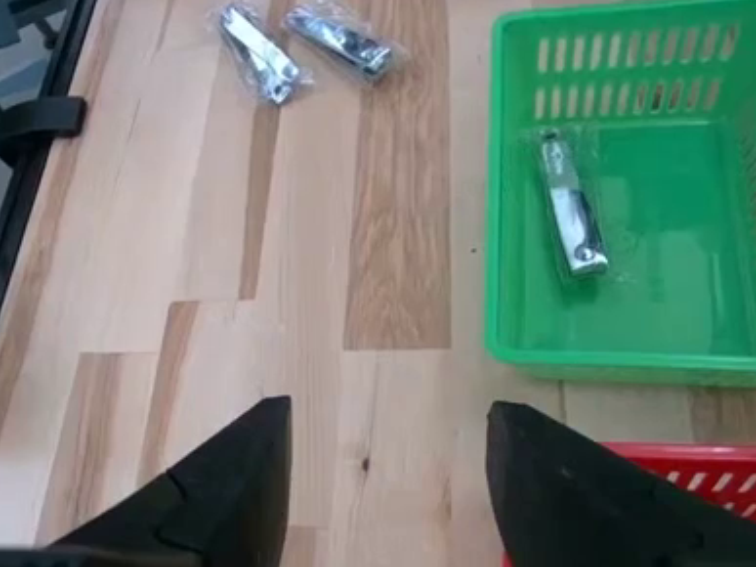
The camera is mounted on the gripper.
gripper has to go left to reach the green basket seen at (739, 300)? no
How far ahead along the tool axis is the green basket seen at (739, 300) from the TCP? The green basket seen at (739, 300): 13.6 centimeters.
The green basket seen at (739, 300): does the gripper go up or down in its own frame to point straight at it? It's down.
